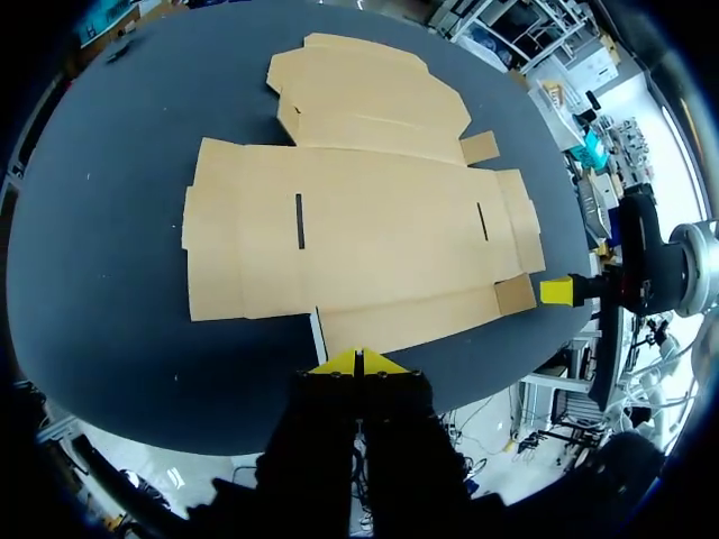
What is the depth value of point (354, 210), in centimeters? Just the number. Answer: 18.5
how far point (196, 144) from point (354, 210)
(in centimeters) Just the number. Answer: 15.5
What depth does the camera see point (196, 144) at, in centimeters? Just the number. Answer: 14.9
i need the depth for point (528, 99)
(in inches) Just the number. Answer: 16.9
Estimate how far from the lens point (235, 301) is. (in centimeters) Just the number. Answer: 14.1
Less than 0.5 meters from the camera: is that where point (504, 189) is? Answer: yes
